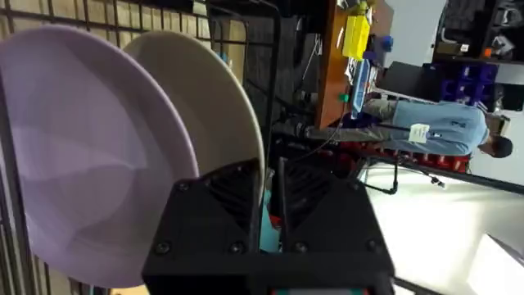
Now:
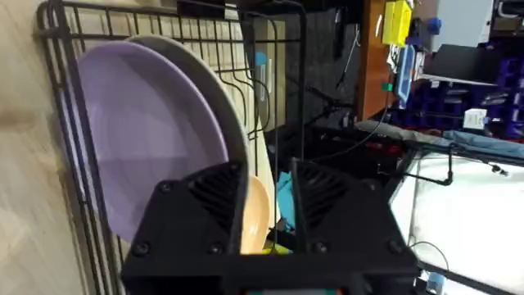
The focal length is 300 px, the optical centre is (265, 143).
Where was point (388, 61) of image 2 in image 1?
[346, 72]
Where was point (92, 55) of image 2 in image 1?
[24, 38]
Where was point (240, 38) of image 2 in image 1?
[207, 35]
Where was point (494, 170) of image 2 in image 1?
[433, 181]
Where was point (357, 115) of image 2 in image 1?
[314, 123]
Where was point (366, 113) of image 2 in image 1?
[323, 122]
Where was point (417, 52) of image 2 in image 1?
[371, 66]
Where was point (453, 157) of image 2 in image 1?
[398, 168]
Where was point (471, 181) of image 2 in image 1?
[412, 191]
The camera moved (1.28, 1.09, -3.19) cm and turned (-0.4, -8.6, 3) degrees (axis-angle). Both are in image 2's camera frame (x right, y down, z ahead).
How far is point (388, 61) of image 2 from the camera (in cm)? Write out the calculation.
Match in image 1: (346, 72)
Lens distortion: small
With the camera's turn undone = (346, 72) rotated by (0.4, 8.6, -3) degrees = (393, 60)
Disparity in x = 393 - 388 = 5 px, too small to triangulate
Estimated depth ≈ 177.1 cm
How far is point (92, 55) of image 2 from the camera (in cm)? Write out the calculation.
Match in image 1: (24, 38)
Lens distortion: small
With the camera's turn undone = (24, 38) rotated by (0.4, 8.6, -3) degrees = (86, 57)
Disparity in x = 86 - 92 = -6 px, too small to triangulate
Estimated depth ≈ 22.1 cm
